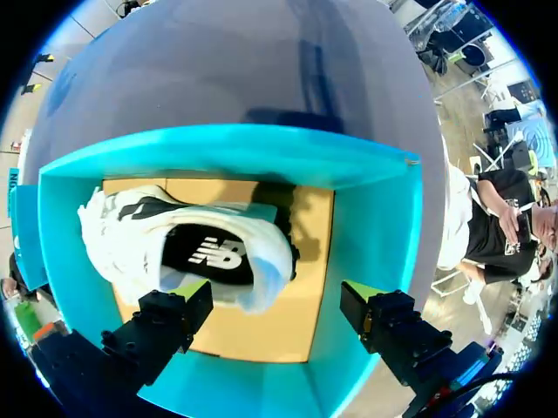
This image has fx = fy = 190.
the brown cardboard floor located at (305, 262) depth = 22 cm.
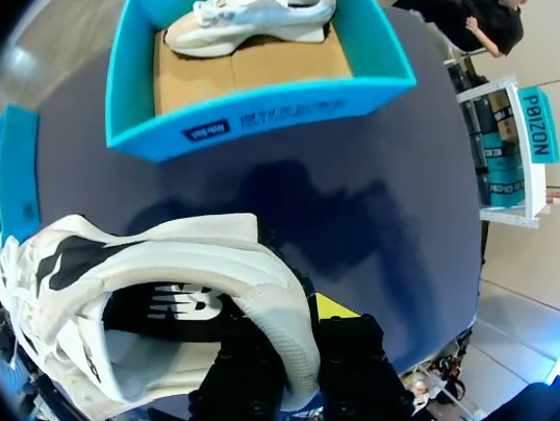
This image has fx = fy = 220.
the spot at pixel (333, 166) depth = 34 cm.
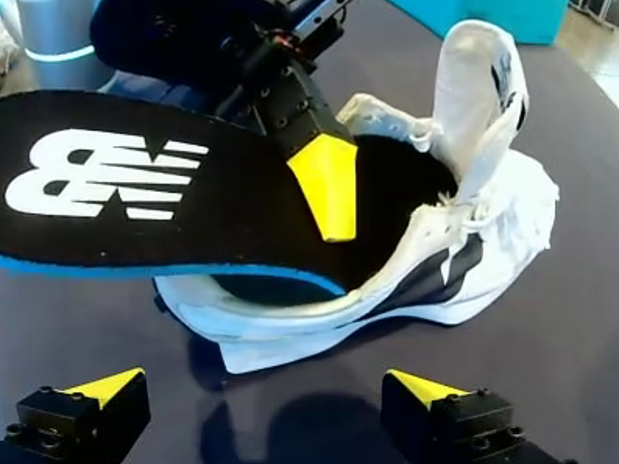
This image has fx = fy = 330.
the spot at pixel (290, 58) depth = 14 cm.
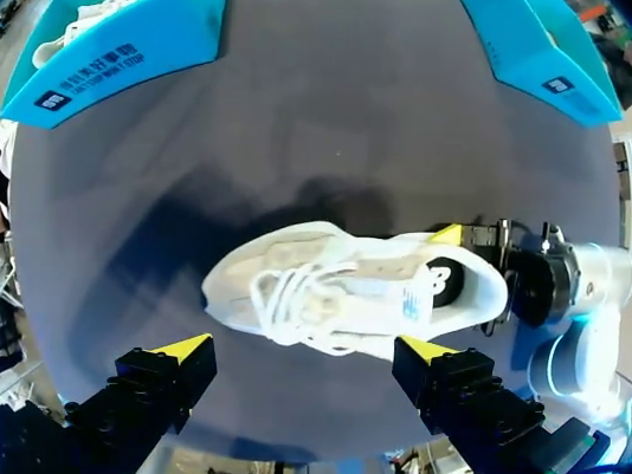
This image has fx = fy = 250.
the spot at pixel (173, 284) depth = 27 cm.
